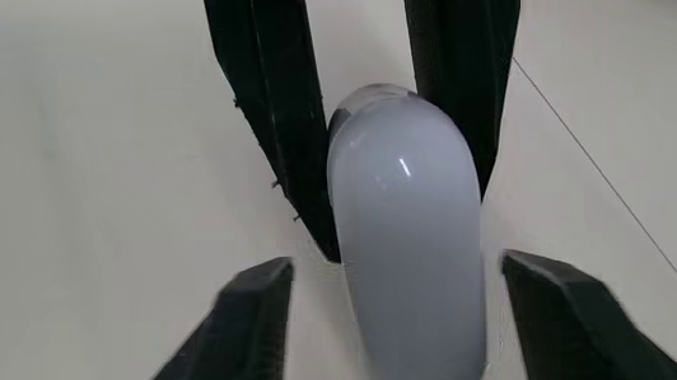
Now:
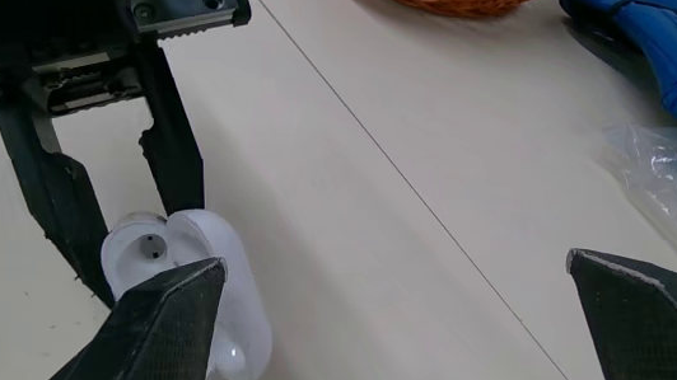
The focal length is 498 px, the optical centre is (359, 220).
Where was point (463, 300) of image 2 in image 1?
[658, 299]
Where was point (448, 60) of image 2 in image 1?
out of view
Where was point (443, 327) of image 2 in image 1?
hidden
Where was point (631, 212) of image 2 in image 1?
out of view
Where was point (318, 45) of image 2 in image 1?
out of view
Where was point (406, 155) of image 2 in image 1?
[577, 104]
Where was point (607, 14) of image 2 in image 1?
out of view
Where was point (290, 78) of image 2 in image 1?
out of view
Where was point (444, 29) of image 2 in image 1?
out of view
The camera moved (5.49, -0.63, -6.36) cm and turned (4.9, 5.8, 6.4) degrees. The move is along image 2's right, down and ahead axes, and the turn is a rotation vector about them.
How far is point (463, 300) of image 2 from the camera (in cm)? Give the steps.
In image 1: (658, 299)
Lens distortion: small
Without the rotation = (658, 299) rotated by (-4.9, -5.8, -6.4) degrees = (606, 308)
Parallax in x = 606 - 463 = 143 px
Pixels from centre = 606 - 359 = 247 px
Depth = (focal length × move right - pixels from centre × move ahead) / parallax = (498 × 5.49 - 247 × (-6.36)) / 143 = (2734.02 - (-1570.92)) / 143 = 4304.94 / 143 = 30.1 cm
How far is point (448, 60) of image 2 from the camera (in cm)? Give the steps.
In image 1: out of view, so can't triangulate
Depth by eye ≈ 45.3 cm
